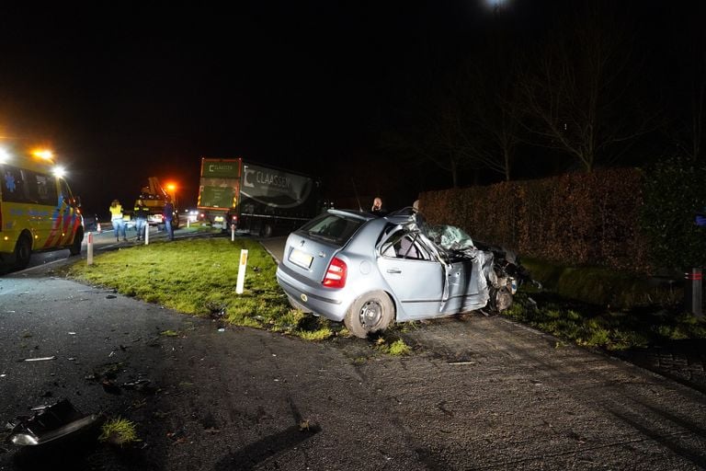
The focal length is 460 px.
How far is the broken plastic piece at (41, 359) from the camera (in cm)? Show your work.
Edge pixels: (24, 360), (55, 357)
True span ≈ 31.2 cm
Span in pixels = sqrt((55 - 24)^2 + (360 - 357)^2) = 31 px
Depth = focal length * true span / span in pixels = 460 * 31.2 / 31 = 463.0 cm
